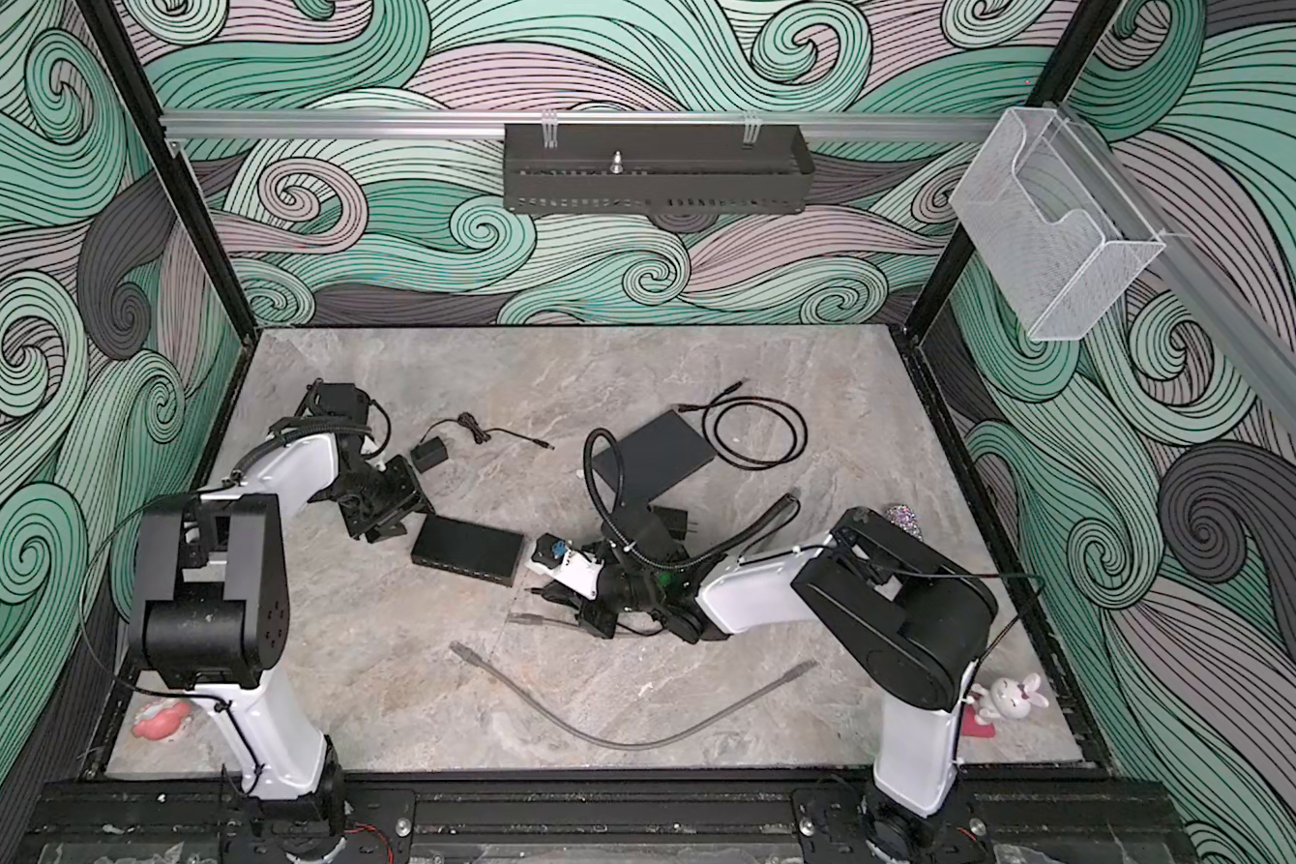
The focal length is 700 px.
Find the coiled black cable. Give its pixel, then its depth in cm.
(713, 410), 113.2 cm
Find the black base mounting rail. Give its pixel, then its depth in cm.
(61, 814), 76.7 cm
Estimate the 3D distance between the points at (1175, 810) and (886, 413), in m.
0.576
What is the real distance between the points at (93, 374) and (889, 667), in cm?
91.7
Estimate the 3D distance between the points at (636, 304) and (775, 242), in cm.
25.6
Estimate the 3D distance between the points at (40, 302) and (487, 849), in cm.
76.9
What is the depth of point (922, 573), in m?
0.524
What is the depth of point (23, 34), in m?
0.760
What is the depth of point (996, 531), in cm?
104.8
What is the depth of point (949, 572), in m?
0.524
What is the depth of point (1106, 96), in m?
0.873
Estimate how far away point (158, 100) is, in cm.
96.5
